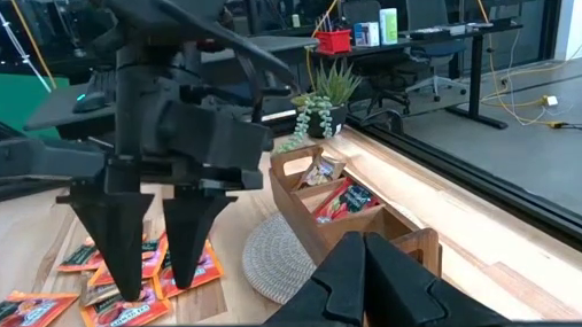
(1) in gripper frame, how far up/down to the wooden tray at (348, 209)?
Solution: down 10.3 cm
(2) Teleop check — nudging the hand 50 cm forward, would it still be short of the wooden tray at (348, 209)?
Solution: no
